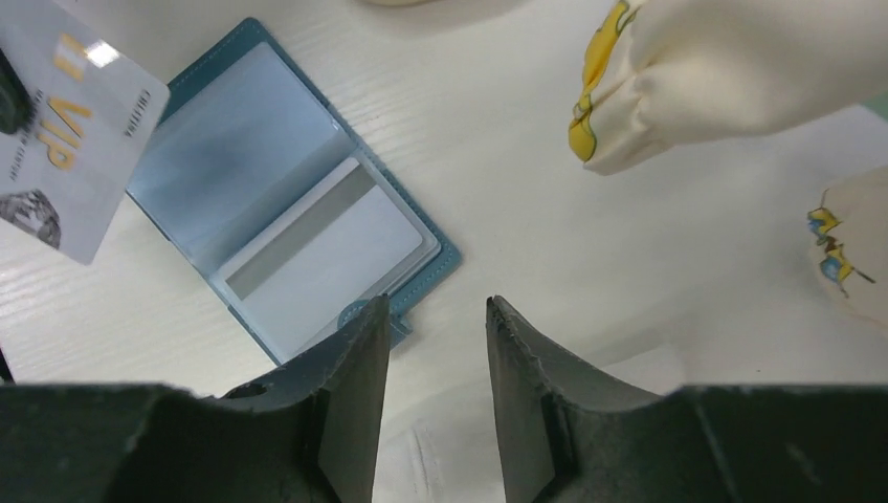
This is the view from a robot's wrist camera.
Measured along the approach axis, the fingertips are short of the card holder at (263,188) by 7.7 centimeters.
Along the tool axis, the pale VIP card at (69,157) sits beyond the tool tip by 3.5 centimeters.
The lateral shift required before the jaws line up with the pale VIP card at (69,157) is 12.0 centimeters to the left.
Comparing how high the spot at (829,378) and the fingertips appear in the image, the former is lower.
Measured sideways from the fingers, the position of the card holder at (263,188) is 8.2 centimeters to the left.
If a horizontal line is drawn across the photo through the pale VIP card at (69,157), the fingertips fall below it.
